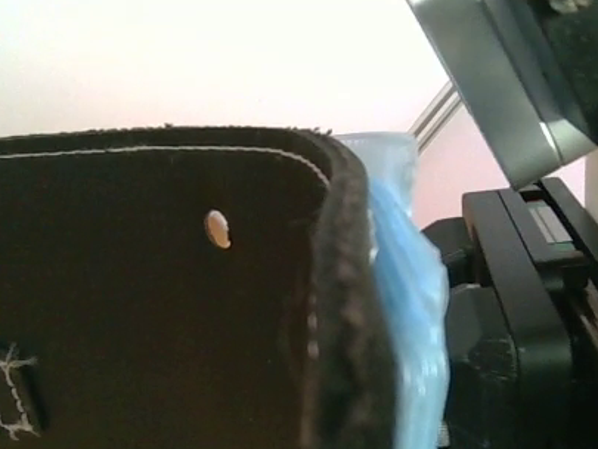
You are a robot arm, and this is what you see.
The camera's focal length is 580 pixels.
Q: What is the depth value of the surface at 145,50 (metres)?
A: 0.604 meters
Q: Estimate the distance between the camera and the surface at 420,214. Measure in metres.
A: 0.925 meters
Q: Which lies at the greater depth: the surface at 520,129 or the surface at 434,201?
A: the surface at 434,201
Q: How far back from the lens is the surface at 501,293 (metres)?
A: 0.104 meters
